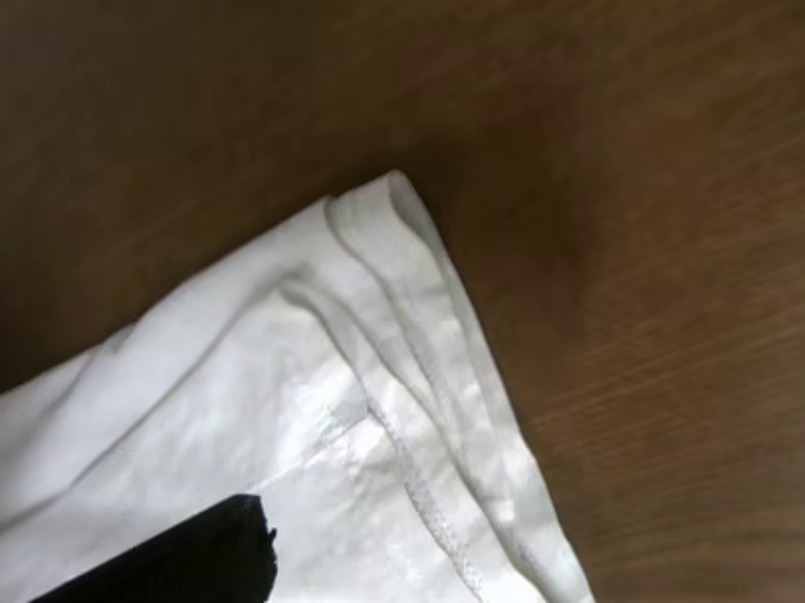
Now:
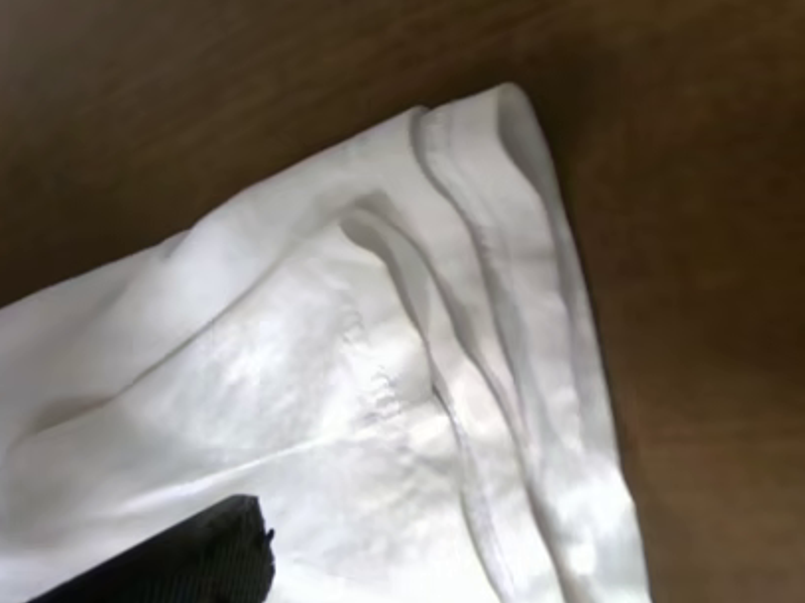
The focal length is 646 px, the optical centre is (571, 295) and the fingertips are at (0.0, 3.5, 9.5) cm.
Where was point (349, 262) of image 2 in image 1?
[286, 322]
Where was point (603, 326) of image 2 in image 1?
[490, 333]
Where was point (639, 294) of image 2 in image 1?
[509, 305]
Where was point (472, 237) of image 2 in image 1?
[382, 286]
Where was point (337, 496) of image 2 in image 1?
[297, 519]
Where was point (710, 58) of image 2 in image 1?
[530, 138]
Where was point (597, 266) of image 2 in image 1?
[478, 290]
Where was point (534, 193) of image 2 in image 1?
[424, 246]
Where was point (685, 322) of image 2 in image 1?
[547, 318]
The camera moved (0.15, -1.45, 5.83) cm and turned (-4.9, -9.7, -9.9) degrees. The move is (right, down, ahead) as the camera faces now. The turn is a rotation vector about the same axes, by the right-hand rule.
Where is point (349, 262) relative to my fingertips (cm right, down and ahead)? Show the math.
Same point in image 1: (286, 322)
Lens distortion: small
Corrected for the turn = (286, 322) rotated by (4.9, 9.7, 9.9) degrees = (412, 229)
Disparity in x = 412 - 349 = 63 px
Pixels from centre = 412 - 571 = -159 px
Depth = (focal length · move right - pixels from centre · move ahead) / disparity = (646 · 0.15 - (-159) · 5.83) / 63 = (96.9 - (-926.97)) / 63 = 1023.87 / 63 = 16.3 cm
Right of the camera = (x - centre x) · depth / focal length = (349 - 571) · 16.3 / 646 = -5.6 cm
Down from the camera = (y - centre y) · depth / focal length = (262 - 295) · 16.3 / 646 = -0.8 cm
From the fingertips = (right, down, depth) - fingertips = (-5.6, -0.8, 16.3) - (0.0, 3.5, 9.5) = (-5.6, -4.3, 6.8) cm
Would the fingertips close on that exact spot? no
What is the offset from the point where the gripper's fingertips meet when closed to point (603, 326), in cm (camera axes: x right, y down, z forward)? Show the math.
Same point in image 1: (490, 333)
Lens distortion: small
Corrected for the turn = (490, 333) rotated by (4.9, 9.7, 9.9) degrees = (599, 273)
Disparity in y = 273 - 326 = -53 px
Pixels from centre = 273 - 295 = -22 px
Depth = (focal length · move down - pixels from centre · move ahead) / disparity = (646 · (-1.45) - (-22) · 5.83) / (-53) = (-936.7 - (-128.26)) / (-53) = -808.44 / (-53) = 15.3 cm
Right of the camera = (x - centre x) · depth / focal length = (603 - 571) · 15.3 / 646 = 0.8 cm
Down from the camera = (y - centre y) · depth / focal length = (326 - 295) · 15.3 / 646 = 0.7 cm
From the fingertips = (right, down, depth) - fingertips = (0.8, 0.7, 15.3) - (0.0, 3.5, 9.5) = (0.8, -2.8, 5.8) cm
Would the fingertips close on that exact spot? no
